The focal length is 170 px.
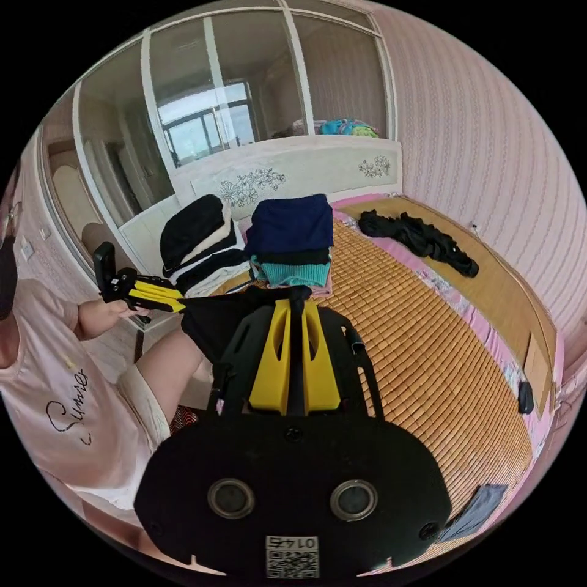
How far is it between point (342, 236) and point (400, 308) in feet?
1.583

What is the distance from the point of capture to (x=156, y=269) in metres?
0.956

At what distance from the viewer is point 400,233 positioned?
2.433ft

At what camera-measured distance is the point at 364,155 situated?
2.986 ft

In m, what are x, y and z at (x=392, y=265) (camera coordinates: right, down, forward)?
(0.425, -0.150, 0.667)

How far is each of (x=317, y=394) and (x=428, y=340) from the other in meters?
0.577

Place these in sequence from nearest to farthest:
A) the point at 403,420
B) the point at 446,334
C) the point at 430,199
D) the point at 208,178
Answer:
the point at 403,420 < the point at 446,334 < the point at 208,178 < the point at 430,199

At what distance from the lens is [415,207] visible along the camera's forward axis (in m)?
1.024

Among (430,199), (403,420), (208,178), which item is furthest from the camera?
(430,199)

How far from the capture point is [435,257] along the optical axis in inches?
25.81

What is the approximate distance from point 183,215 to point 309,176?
2.635 ft

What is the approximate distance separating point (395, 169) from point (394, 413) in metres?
1.689

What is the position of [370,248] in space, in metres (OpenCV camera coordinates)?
(0.365, -0.245, 0.754)

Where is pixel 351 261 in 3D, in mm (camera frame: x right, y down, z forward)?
(248, -166, 709)

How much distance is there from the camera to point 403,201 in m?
1.095

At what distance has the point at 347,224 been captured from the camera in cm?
91.0

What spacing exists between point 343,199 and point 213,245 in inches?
39.88

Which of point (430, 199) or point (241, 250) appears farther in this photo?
point (430, 199)

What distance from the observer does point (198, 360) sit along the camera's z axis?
543mm

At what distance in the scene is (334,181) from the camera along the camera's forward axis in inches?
38.45

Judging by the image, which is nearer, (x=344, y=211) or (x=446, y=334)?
(x=446, y=334)

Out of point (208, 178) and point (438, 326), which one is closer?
point (438, 326)

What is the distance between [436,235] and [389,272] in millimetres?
417
